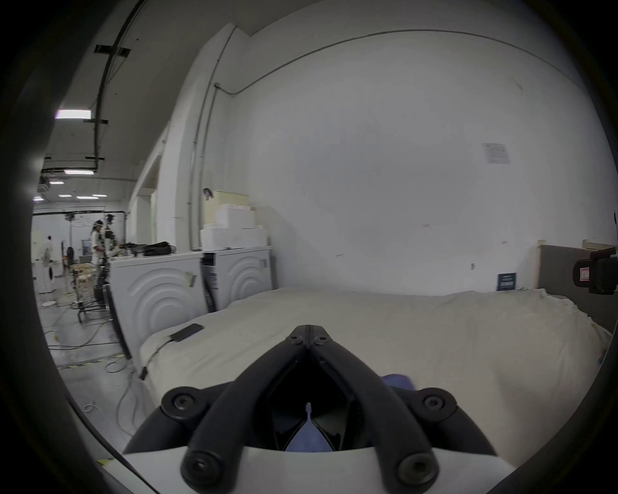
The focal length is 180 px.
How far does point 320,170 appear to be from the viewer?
4.619 ft

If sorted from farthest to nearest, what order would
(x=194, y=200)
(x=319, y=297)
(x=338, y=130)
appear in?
(x=194, y=200)
(x=338, y=130)
(x=319, y=297)

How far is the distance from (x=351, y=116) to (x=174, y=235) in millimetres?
2003

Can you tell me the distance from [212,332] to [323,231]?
1.055 m

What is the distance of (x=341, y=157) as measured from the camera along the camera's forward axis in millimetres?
1312

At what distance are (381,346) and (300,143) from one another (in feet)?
5.346

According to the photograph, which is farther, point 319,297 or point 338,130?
point 338,130

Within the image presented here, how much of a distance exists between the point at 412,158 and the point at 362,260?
2.730ft

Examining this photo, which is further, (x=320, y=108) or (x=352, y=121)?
(x=320, y=108)

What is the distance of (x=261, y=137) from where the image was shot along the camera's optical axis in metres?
1.706

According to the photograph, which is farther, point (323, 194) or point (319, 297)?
point (323, 194)

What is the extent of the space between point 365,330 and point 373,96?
1.679 metres

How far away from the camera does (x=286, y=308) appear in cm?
96.3

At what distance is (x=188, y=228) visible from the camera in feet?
5.503

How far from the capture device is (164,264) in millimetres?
766

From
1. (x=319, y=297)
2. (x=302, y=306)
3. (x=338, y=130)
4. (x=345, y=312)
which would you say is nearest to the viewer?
(x=345, y=312)

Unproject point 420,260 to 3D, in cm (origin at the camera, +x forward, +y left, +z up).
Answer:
(107.8, -74.8, -9.1)

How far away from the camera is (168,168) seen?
1.667m

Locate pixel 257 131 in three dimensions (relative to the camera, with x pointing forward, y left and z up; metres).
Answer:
(1.739, 0.594, 1.316)

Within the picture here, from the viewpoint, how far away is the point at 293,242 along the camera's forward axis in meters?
1.577

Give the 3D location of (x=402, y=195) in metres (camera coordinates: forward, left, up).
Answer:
(1.116, -0.641, 0.356)

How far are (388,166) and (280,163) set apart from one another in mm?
981

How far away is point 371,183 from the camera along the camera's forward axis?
3.985 feet
